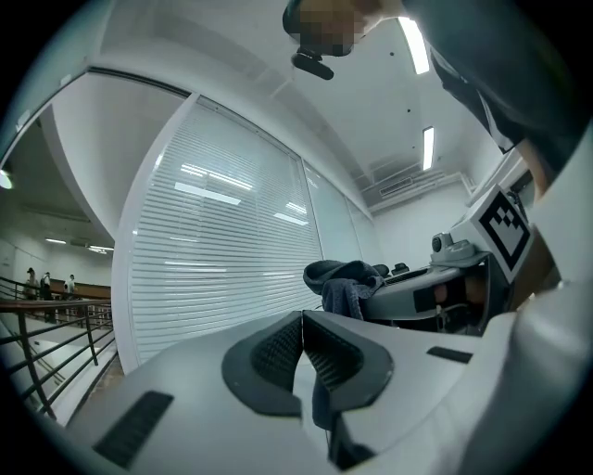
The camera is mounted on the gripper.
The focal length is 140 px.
From the camera, how far is the spot at pixel x=260, y=144?
a. 1.734m
b. 0.605m
c. 0.860m
d. 1.221m
Answer: c
Is the spot at pixel x=235, y=243 more remote from the camera than the spot at pixel x=375, y=203?
a. Yes
b. No
Answer: b
How far from the camera would you say the spot at pixel x=196, y=133 is?
a. 0.726m
b. 0.510m
Answer: b
Tell me the distance between the camera and the spot at pixel x=188, y=198.
a. 0.456m
b. 0.188m
c. 0.293m
Answer: a
What's the range from the camera to the spot at pixel x=215, y=225?
a. 0.237m
b. 0.522m
c. 1.149m
Answer: b
How far from the camera would you say the spot at pixel x=403, y=166 is?
a. 1.516m
b. 2.384m
c. 3.750m
d. 0.964m
Answer: b
